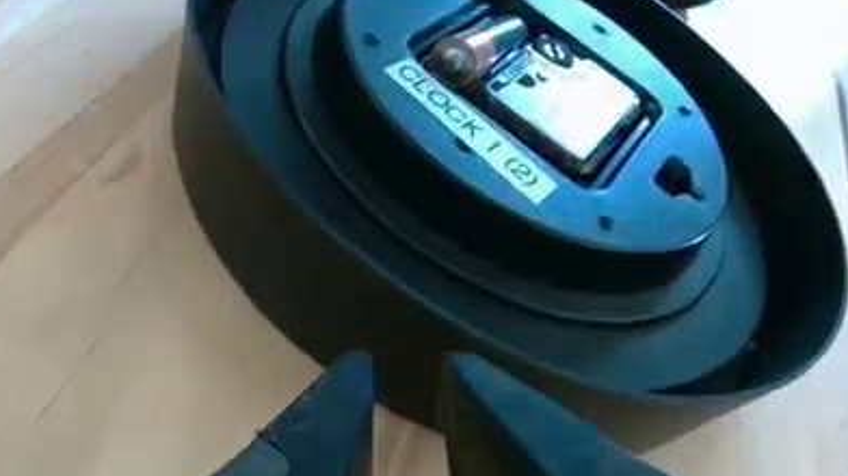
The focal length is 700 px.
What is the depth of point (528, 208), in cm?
15.7
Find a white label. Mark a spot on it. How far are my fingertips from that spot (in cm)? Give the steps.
Where the fingertips would meet: at (391, 389), depth ≈ 11.0 cm
White label: at (472, 128), depth ≈ 16.6 cm
Ahead = object depth - fingertip depth = 16.6 - 11.0 = 5.6 cm
Right of the fingertips ≈ 2.5 cm
Down from the fingertips ≈ -5.2 cm
Distance = √(ahead² + right² + down²) = √(5.6² + 2.5² + (-5.2)²) = 8.0 cm
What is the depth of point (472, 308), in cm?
15.5
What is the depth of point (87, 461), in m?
0.130
